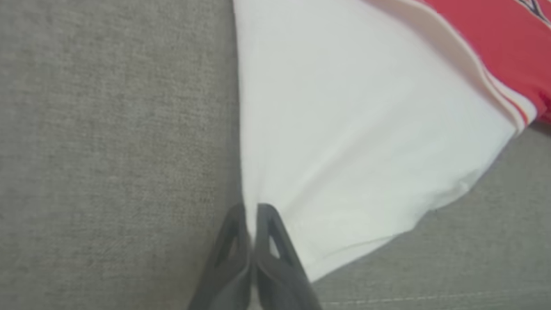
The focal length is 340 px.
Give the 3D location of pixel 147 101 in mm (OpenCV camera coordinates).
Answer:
(-38, -16, 101)

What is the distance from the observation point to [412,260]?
0.14 meters

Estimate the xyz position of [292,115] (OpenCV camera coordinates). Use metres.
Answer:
(0.006, -0.014, 0.123)

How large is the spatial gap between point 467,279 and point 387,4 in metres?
0.13

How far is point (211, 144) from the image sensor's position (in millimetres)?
107

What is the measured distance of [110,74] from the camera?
0.10m

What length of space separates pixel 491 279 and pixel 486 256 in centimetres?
1.2

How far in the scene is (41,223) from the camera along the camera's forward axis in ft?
0.27

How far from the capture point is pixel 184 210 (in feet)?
0.32

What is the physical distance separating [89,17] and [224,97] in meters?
0.04

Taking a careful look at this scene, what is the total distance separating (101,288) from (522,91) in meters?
0.21

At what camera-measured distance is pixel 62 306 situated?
0.08m

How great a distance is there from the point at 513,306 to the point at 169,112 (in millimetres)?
186

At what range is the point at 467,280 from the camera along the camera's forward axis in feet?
0.50

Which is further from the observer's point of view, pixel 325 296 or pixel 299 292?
pixel 325 296

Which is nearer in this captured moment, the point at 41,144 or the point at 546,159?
the point at 41,144

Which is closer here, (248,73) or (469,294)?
(248,73)

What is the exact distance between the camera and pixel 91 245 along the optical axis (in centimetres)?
8.7

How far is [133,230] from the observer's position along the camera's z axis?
92 mm

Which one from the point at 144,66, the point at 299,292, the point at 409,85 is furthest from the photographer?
the point at 409,85

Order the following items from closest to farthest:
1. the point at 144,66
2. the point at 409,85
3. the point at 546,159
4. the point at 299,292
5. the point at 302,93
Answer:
the point at 299,292 → the point at 144,66 → the point at 302,93 → the point at 409,85 → the point at 546,159

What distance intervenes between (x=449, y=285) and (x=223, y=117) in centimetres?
12.1

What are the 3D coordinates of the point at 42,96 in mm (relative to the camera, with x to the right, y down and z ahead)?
(-62, -16, 88)
